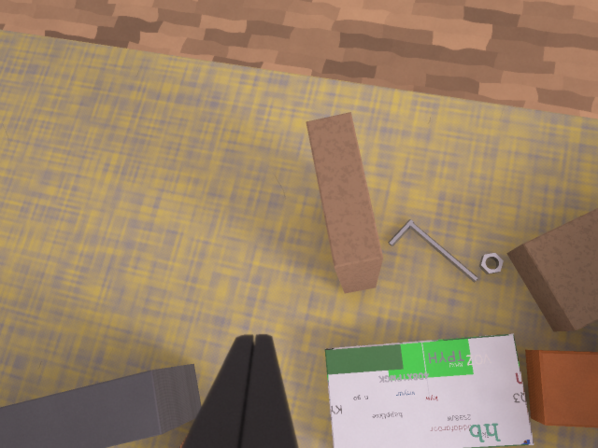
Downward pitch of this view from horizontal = 75°
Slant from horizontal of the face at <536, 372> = 89°
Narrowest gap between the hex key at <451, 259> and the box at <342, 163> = 15 millimetres
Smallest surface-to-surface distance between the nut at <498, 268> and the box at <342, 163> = 71 millimetres
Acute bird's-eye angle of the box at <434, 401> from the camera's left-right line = 5°
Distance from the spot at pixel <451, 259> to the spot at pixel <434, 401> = 93 millimetres
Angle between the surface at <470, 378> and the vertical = 90°
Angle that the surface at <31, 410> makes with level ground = 0°
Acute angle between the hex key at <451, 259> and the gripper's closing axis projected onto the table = 46°
